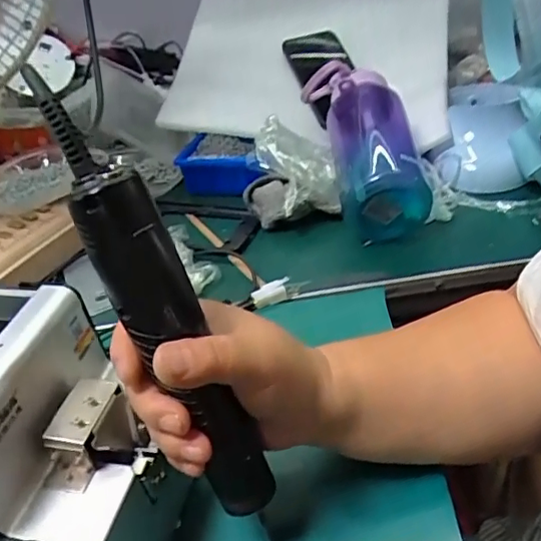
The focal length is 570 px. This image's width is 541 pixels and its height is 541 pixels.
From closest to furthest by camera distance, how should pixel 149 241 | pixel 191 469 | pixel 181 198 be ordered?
pixel 149 241, pixel 191 469, pixel 181 198

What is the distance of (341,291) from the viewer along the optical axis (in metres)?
0.532

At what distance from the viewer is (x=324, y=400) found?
30.6 centimetres

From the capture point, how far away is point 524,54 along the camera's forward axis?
784 millimetres

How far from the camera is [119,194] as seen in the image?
0.842 feet

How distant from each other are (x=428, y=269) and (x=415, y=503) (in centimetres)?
23.5

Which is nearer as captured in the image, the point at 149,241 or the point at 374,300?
the point at 149,241

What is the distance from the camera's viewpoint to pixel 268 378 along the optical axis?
27.9 centimetres

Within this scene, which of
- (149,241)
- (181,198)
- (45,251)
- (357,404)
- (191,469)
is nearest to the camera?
(149,241)

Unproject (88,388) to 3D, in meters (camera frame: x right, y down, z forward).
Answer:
(-0.105, 0.068, 0.327)

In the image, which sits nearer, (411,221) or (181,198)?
(411,221)

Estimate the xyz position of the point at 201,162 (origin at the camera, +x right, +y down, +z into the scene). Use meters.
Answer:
(-0.085, -0.133, 0.698)

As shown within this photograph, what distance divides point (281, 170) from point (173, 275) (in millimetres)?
372

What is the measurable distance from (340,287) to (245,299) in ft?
0.293

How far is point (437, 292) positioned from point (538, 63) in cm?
41.9

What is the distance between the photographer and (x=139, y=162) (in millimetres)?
801

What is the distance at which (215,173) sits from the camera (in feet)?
2.298

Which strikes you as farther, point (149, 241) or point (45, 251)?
point (45, 251)

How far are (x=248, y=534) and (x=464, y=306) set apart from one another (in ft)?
0.701

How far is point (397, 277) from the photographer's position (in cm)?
52.9

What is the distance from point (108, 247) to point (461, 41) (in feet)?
2.341

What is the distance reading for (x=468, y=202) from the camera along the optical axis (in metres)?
0.595

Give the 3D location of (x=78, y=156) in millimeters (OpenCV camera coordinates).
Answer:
(-87, -52, 258)
